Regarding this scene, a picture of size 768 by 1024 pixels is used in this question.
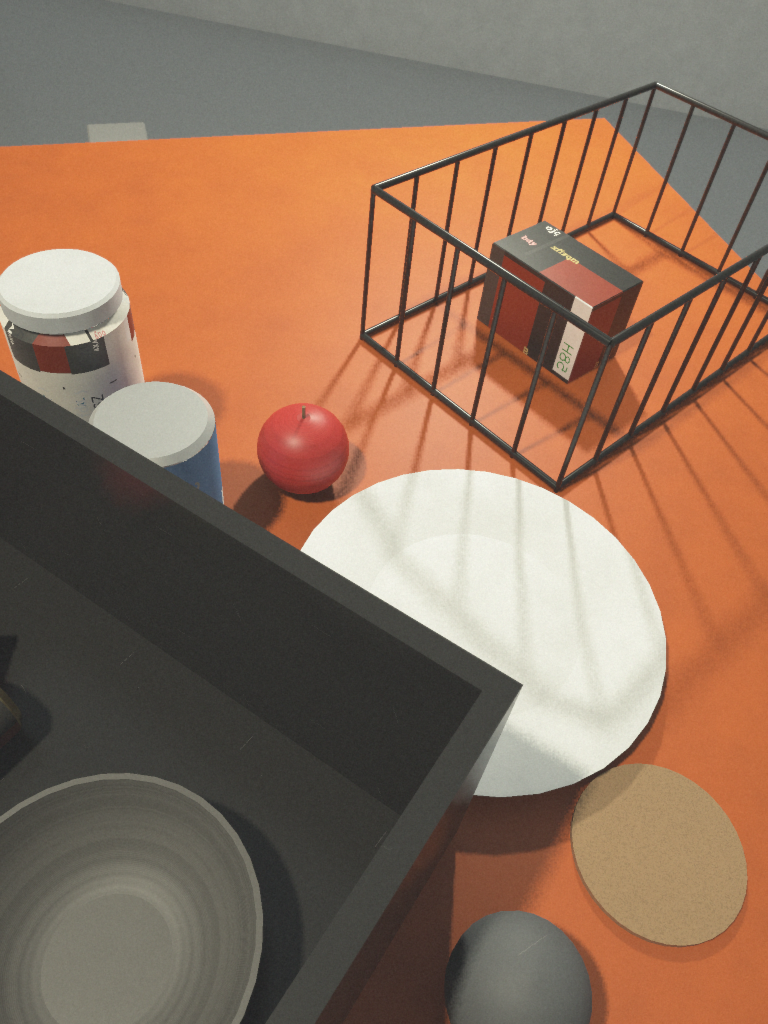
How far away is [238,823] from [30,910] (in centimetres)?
10.6

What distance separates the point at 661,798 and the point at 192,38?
3644mm

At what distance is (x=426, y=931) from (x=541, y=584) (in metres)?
0.23

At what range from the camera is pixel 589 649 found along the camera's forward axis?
1.709ft

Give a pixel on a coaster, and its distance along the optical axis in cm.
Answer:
[658,855], 44.1 cm

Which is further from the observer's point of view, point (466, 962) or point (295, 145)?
point (295, 145)

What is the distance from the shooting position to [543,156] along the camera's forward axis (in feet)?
3.20

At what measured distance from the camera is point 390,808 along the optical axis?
446mm

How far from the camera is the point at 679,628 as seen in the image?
1.788ft

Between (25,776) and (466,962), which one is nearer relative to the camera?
(466,962)

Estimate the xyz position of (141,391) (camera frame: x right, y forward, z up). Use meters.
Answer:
(-0.149, 0.491, 0.074)

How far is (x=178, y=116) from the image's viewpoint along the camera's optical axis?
283.2 centimetres

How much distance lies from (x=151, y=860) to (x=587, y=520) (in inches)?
14.16

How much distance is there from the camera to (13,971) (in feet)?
1.23

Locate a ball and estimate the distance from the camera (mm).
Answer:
(516, 974), 342 mm

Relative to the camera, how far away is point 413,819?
27.8 cm

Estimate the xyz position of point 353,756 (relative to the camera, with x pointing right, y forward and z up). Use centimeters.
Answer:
(-1.6, 42.9, -13.1)

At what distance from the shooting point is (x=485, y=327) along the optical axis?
0.74 meters

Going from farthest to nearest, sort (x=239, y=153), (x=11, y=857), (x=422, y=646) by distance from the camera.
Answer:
(x=239, y=153) > (x=11, y=857) > (x=422, y=646)
